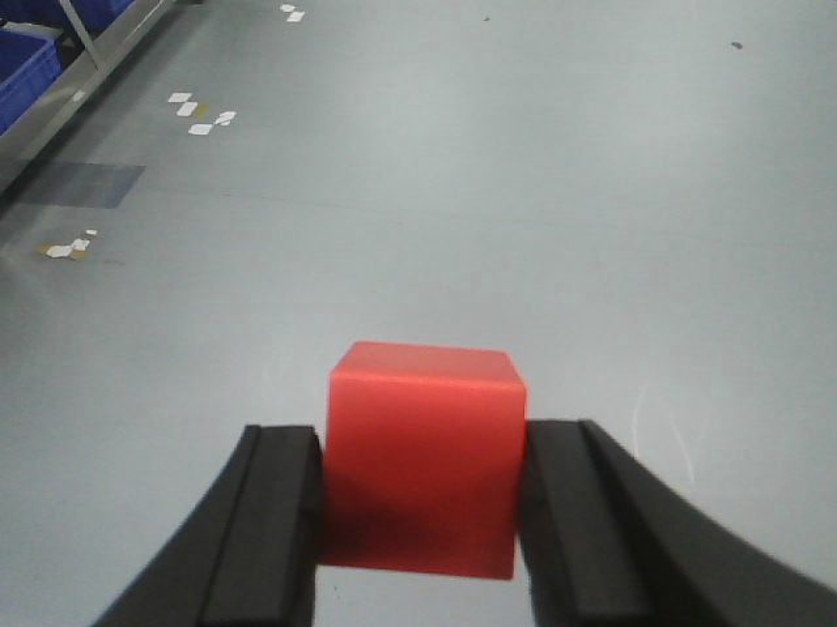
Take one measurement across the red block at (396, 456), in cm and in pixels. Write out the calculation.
Actual span ~ 3.0 cm
Edges: (324, 451), (521, 466)
Apparent span = sqrt((521 - 324)**2 + (466 - 451)**2) = 198 px
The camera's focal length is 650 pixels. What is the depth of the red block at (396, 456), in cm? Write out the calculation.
Distance from the camera = focal length * actual span / apparent span = 650 * 3.0 / 198 = 9.8 cm
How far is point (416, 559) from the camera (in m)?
0.101
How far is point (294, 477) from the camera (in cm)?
9.1
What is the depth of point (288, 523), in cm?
8.2
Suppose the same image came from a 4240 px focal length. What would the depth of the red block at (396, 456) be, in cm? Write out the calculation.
Distance from the camera = focal length * actual span / apparent span = 4240 * 3.0 / 198 = 64.2 cm
